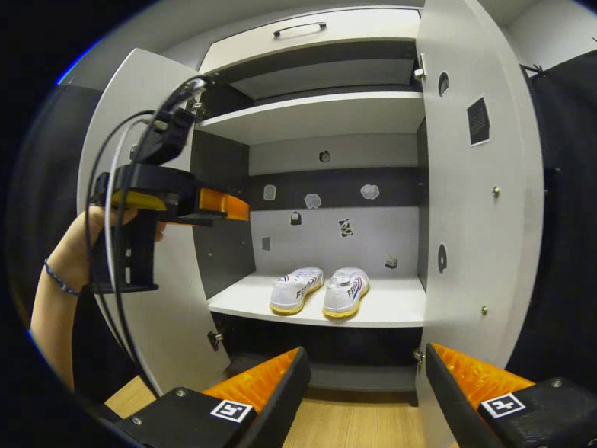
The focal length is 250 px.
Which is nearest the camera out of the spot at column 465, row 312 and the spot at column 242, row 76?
The spot at column 465, row 312

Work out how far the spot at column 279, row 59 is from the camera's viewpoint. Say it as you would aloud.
Forty-four centimetres

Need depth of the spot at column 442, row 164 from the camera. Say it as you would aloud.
Twenty-five centimetres

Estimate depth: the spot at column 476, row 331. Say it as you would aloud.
Fourteen centimetres

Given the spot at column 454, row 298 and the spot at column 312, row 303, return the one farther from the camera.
The spot at column 312, row 303

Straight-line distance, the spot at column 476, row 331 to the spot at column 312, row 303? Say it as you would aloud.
Thirty-nine centimetres

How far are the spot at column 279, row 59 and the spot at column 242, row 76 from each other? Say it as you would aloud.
Twelve centimetres

